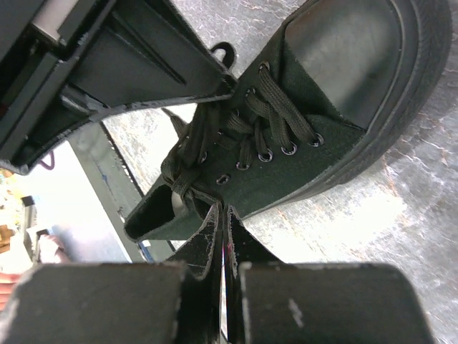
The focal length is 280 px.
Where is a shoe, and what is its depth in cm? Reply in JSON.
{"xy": [348, 69], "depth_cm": 11.9}
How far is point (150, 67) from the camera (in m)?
0.138
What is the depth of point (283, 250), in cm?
22.7
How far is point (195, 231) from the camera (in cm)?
22.3
